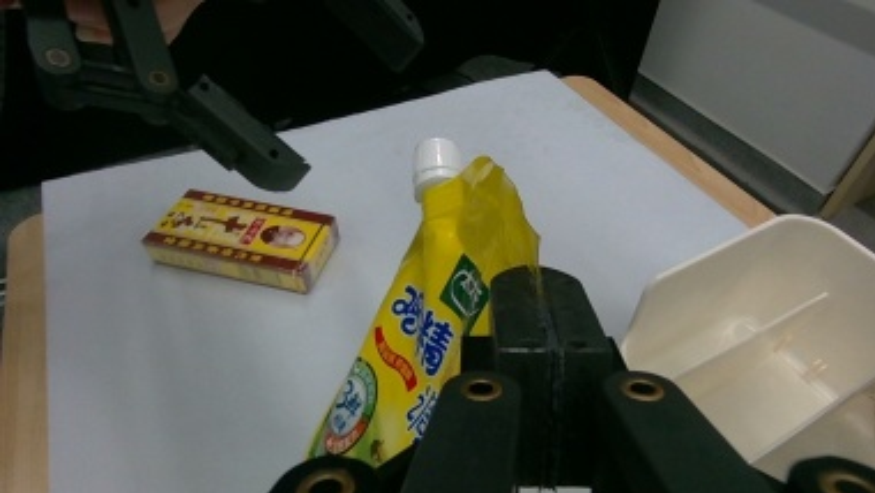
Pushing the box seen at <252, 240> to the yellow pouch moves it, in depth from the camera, closer
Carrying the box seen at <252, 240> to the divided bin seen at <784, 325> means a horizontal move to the right in the frame.
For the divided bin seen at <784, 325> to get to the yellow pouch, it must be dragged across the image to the left.
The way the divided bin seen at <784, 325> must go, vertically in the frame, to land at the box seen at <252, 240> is up.
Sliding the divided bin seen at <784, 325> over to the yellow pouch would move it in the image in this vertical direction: up.
